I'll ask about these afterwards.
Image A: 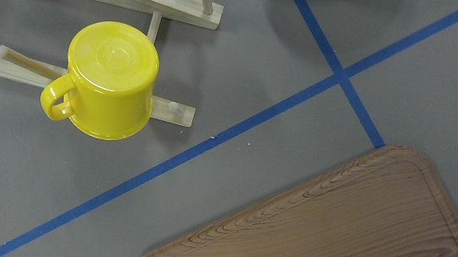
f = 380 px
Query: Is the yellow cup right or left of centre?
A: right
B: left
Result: B
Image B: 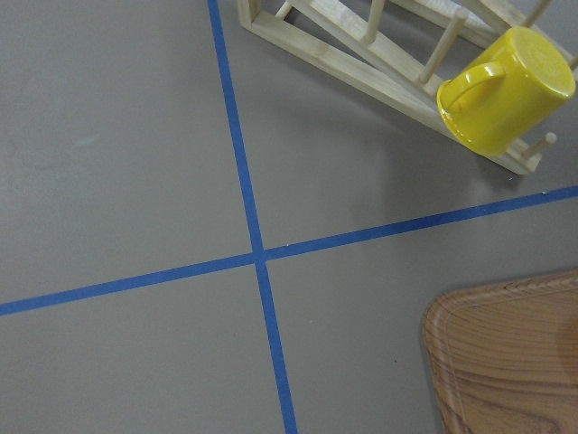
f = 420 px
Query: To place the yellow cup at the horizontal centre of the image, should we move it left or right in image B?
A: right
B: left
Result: B
